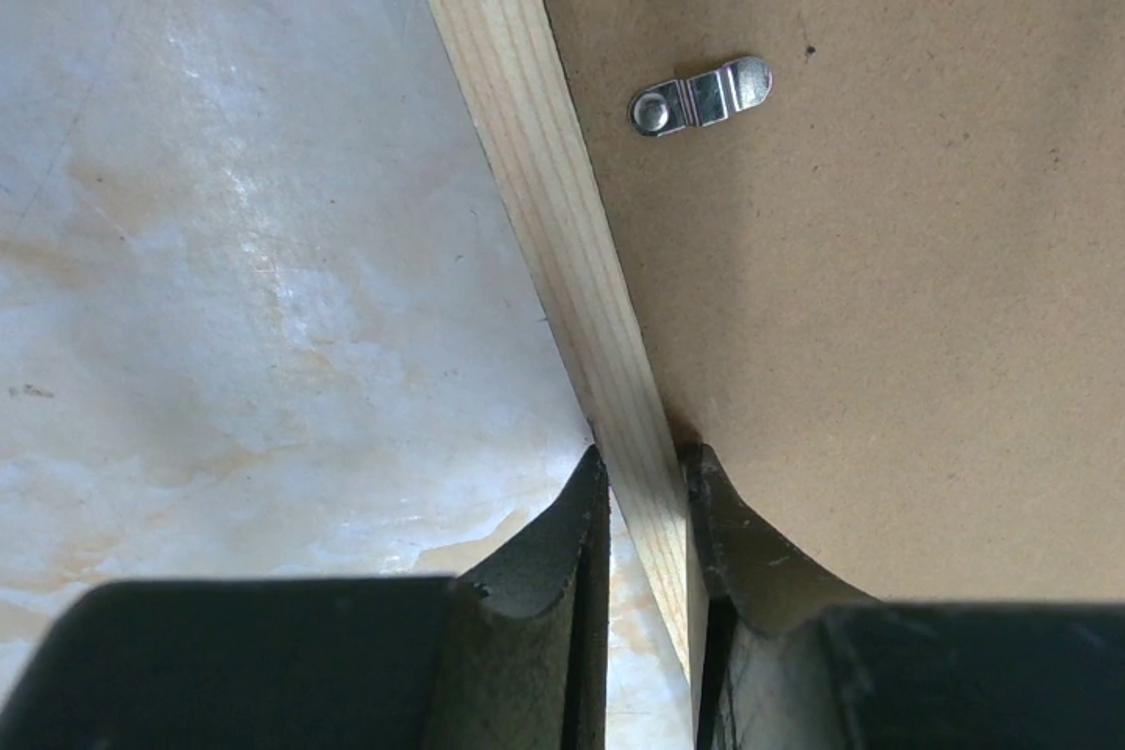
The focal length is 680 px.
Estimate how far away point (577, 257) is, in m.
0.127
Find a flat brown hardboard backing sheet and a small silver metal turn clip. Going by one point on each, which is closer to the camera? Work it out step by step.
Flat brown hardboard backing sheet: at (994, 344), depth ≈ 15.5 cm
Small silver metal turn clip: at (700, 94), depth ≈ 11.2 cm
Depths: 11.2 < 15.5
Closer: small silver metal turn clip
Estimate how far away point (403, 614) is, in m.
0.033
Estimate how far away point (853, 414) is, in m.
0.159
